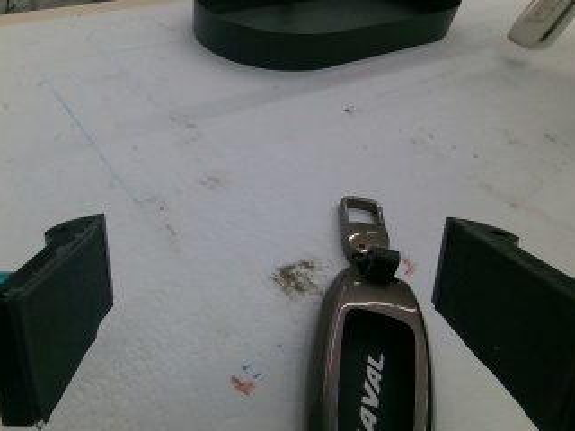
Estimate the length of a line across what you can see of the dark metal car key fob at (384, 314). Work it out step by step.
True size: about 3.7 cm
Edges: (320, 314), (421, 314)
Apparent size = 421 - 320 = 101 px
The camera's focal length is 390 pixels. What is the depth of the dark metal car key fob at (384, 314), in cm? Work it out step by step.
Depth = focal length * true size / apparent size = 390 * 3.7 / 101 = 14.3 cm
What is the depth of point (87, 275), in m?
0.08
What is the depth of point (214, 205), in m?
0.20
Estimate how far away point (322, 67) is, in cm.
32.6
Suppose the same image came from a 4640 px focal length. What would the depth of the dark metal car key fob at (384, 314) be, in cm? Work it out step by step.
Depth = focal length * true size / apparent size = 4640 * 3.7 / 101 = 170.0 cm
